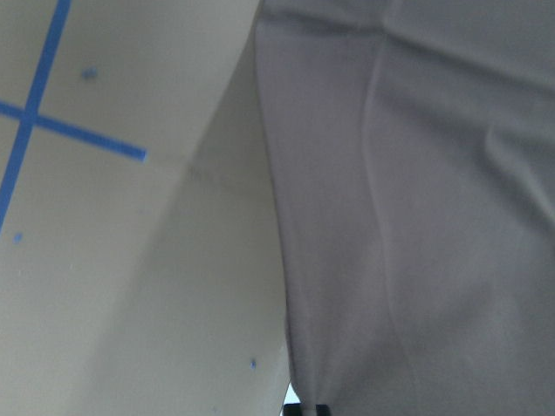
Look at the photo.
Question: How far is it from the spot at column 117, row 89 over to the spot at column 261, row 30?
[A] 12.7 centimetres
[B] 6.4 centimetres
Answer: [A] 12.7 centimetres

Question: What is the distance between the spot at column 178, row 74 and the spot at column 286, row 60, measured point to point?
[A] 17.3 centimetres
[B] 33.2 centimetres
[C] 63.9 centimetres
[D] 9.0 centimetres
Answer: [D] 9.0 centimetres

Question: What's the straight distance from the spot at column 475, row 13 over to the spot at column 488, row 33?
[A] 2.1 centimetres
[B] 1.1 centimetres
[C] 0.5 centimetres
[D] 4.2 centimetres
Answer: [A] 2.1 centimetres

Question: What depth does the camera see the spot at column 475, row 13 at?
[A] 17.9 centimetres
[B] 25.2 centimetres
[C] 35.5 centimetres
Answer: [C] 35.5 centimetres

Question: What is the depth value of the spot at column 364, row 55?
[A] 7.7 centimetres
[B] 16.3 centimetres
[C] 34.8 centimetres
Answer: [C] 34.8 centimetres

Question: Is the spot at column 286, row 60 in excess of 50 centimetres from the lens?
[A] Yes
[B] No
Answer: [B] No

